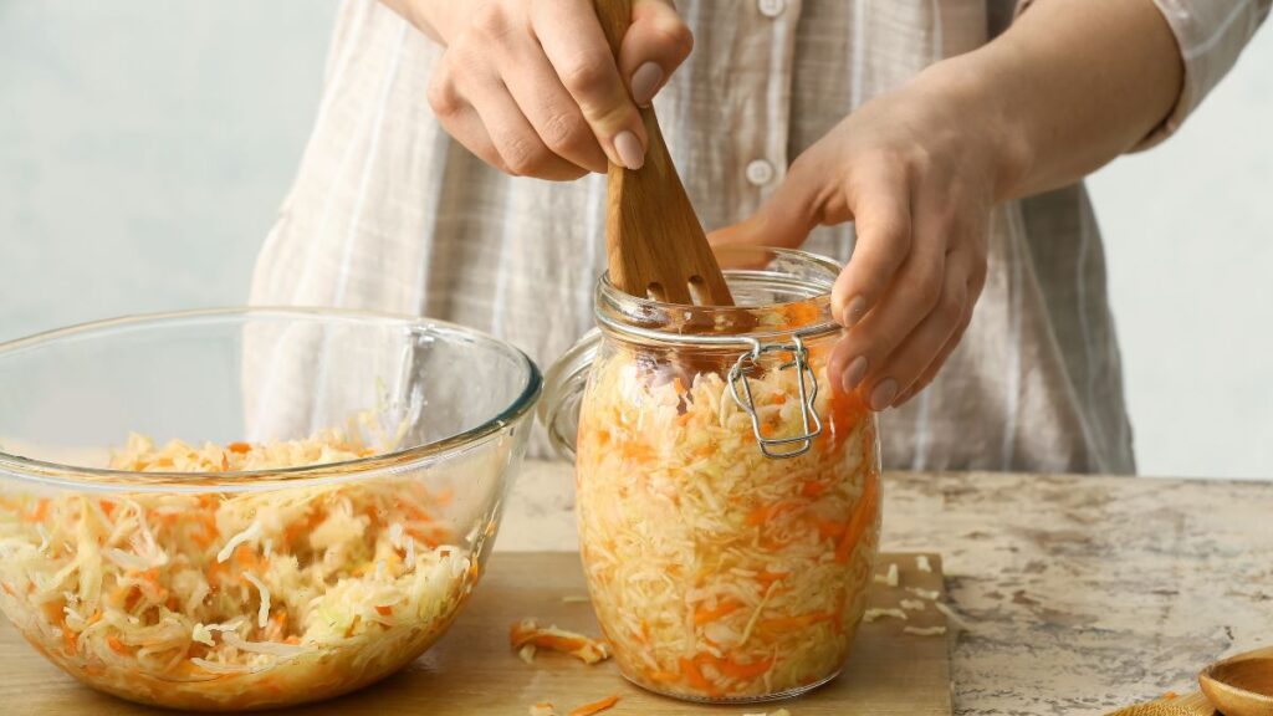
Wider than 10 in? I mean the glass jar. No.
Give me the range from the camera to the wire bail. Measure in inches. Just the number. 32.8
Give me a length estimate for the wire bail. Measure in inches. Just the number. 1.8
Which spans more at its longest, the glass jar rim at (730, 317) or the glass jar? glass jar
